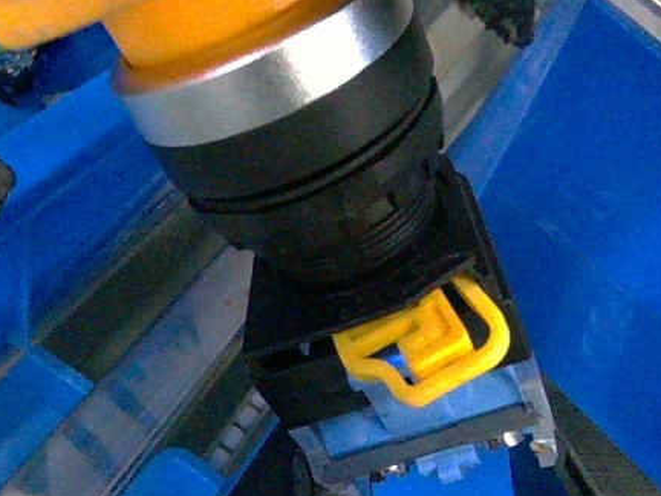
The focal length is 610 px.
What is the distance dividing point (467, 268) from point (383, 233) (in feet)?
0.03

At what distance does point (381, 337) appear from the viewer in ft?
0.22

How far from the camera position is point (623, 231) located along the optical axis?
44.8 cm

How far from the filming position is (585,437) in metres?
0.07

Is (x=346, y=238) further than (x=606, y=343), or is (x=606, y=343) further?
(x=606, y=343)

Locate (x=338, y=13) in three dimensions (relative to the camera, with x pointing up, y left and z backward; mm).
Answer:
(22, -1, -57)

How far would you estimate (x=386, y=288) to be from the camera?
0.223 feet

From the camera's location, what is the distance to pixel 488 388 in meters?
0.07

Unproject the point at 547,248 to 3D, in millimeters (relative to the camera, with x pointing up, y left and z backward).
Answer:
(-1, -176, -484)

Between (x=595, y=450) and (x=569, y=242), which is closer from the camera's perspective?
(x=595, y=450)

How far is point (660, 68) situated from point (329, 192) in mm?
383

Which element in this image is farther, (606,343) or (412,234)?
(606,343)

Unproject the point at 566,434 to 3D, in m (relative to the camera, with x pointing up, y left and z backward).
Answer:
(-0.024, -0.030, -0.076)

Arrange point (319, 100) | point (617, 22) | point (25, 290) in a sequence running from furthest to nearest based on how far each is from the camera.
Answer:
point (617, 22) > point (25, 290) > point (319, 100)

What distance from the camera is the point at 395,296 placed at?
6.7 cm

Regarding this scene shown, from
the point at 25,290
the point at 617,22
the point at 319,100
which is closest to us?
the point at 319,100

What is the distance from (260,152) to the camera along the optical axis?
0.200 ft

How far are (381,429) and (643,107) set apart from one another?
38.1 cm

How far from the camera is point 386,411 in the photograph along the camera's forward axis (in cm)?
7.2

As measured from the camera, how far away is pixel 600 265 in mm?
482

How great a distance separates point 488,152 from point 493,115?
29 mm
